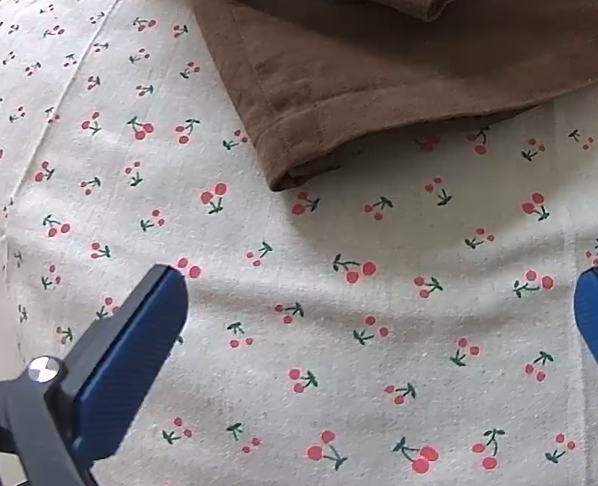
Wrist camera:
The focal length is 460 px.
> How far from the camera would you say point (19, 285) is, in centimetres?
21.3 cm
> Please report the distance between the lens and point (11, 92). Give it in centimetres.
25.8 cm
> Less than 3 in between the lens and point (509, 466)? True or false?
false
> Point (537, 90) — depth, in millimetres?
182 mm
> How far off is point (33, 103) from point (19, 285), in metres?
0.115 m
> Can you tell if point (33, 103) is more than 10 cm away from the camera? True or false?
true
